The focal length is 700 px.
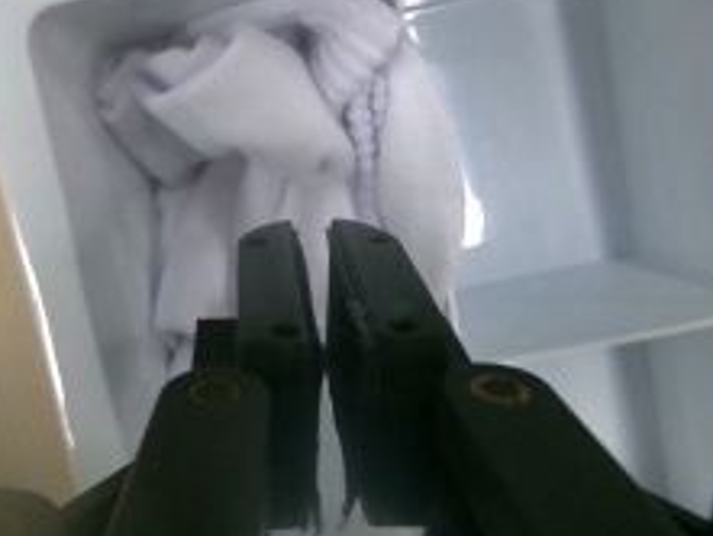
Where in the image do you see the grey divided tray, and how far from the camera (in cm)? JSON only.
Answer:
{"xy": [30, 159], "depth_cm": 9.5}

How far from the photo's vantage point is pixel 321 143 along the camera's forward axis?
0.401ft

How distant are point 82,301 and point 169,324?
0.025 metres

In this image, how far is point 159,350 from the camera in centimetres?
12.3

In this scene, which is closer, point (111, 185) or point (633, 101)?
point (111, 185)

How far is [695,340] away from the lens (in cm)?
17.2

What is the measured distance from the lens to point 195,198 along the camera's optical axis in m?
0.138

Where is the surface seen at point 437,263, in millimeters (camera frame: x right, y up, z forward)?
(12, 1, 115)

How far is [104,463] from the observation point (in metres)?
0.105

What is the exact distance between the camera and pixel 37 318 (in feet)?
0.328

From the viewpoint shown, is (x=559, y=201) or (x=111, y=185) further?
(x=559, y=201)

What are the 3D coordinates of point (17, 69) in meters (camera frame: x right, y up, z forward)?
(-0.048, 0.028, 0.092)

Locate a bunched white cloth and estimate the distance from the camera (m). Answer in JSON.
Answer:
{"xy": [275, 127], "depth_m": 0.119}

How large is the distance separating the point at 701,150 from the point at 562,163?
3.8 cm

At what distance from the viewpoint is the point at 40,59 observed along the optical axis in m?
0.096

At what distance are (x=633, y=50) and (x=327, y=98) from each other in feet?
0.271

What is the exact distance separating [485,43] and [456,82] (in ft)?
0.038

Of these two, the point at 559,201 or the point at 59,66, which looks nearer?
the point at 59,66

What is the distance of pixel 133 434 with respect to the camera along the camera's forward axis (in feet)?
0.363
